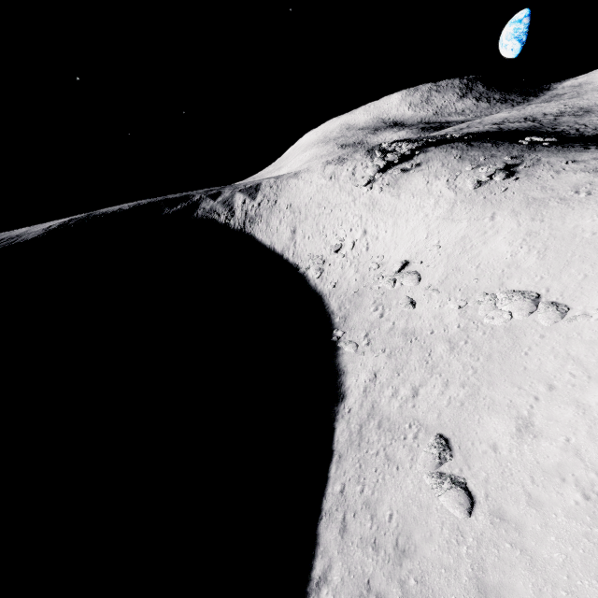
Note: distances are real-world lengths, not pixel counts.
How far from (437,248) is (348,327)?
10518mm

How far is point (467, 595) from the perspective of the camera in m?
7.61

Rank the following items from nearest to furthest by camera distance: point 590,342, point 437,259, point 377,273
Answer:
point 590,342
point 437,259
point 377,273

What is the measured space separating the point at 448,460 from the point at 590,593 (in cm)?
476

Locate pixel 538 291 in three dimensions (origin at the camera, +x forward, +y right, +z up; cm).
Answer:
(1670, 1339, 44)

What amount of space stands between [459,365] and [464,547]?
28.1 feet

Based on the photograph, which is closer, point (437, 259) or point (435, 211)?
point (437, 259)

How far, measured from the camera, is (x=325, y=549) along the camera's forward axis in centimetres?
1017

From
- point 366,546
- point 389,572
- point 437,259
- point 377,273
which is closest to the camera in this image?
point 389,572

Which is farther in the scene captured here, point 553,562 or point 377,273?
point 377,273

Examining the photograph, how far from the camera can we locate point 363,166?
40.2 m

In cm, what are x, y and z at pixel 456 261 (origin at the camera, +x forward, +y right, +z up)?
(2356, 1241, 298)

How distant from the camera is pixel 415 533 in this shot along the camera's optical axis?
9.52 metres

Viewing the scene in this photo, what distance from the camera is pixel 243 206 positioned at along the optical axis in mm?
46219

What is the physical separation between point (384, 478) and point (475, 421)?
4392 millimetres

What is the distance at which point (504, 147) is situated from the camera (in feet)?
110

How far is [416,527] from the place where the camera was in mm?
9656

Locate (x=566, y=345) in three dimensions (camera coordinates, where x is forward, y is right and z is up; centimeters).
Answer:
(1302, 1166, -201)

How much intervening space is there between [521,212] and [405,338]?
14.5m

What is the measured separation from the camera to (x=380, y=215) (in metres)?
33.6

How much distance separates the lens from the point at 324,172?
1713 inches

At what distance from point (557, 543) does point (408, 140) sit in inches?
1746

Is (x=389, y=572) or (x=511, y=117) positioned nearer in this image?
(x=389, y=572)
